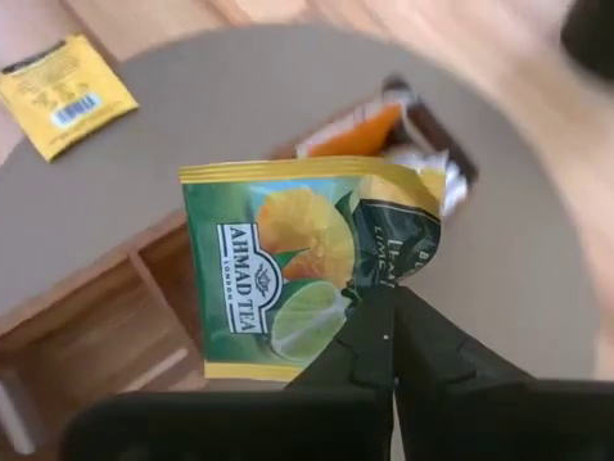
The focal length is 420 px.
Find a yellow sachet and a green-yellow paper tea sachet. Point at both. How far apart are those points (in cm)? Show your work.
Yellow sachet: at (63, 94), depth ≈ 26.4 cm
Green-yellow paper tea sachet: at (317, 229), depth ≈ 11.0 cm
Offset in the image plane ≈ 19.6 cm
Depth offset = 26.4 - 11.0 = 15.4 cm
Straight-line distance = √(offset in the image plane² + depth offset²) = √(19.6² + 15.4²) = 24.9 cm
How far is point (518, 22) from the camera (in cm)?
31.4
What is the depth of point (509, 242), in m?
0.26
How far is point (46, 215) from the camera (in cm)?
24.9
